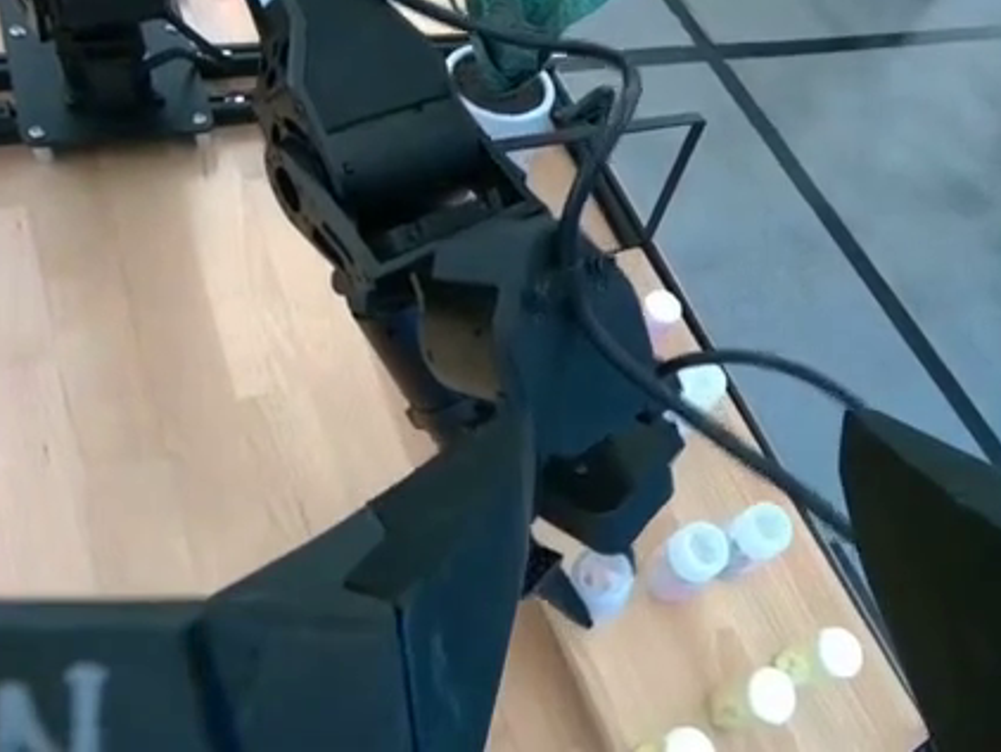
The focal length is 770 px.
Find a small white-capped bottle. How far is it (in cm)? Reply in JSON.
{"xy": [601, 575], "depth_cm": 39.7}
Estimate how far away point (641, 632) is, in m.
0.470
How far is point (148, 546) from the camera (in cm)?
45.2
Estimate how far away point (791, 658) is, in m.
0.482
